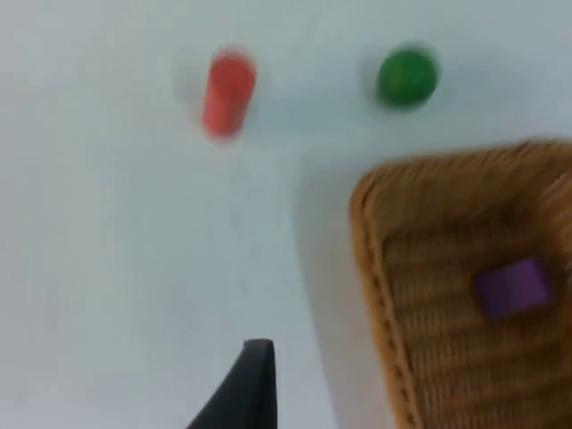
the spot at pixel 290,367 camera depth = 370 mm
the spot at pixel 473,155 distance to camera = 356 mm
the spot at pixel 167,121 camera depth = 395 mm
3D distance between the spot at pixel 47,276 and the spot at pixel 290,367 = 168 mm
